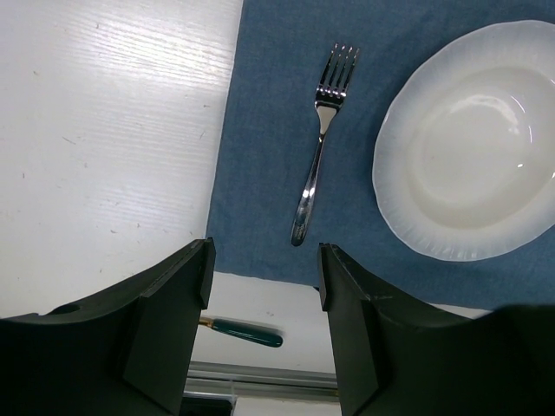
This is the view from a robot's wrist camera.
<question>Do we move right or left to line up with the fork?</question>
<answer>Right for the fork.</answer>
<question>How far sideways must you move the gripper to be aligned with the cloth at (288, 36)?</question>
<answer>1.3 centimetres right, approximately.</answer>
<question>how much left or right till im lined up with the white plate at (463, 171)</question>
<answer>Roughly 18.4 centimetres right for the white plate.</answer>
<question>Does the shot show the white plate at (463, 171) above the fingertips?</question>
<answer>Yes.</answer>
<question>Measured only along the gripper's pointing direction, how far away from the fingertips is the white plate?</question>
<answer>I'd say 15.6 centimetres.</answer>
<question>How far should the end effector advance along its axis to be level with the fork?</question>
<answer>Close to 18.5 centimetres.</answer>
